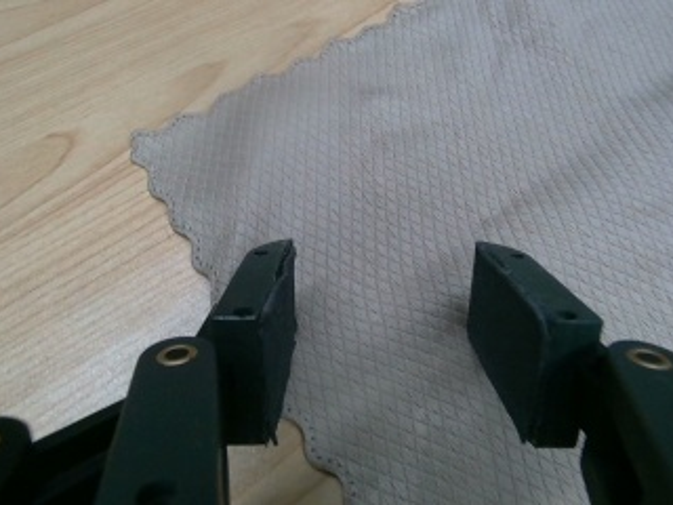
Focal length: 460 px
(1) How far into the scene is the surface at (114, 99), counting from the camera?
(1) 5.6 in (2) 9.0 in
Solution: (1)
(2) I'd like the distance from the camera to the cloth at pixel (524, 127).
(1) 9.6 in (2) 5.4 in (3) 30.2 in (4) 17.0 in
Solution: (2)
(3) Determine whether the surface at (274, 81) is positioned at a distance of less than 10 in from the camera.
(1) Yes (2) No
Solution: (1)
(4) Could you check if the surface at (360, 53) is closer to the camera than 9.6 in?
(1) Yes (2) No
Solution: (1)
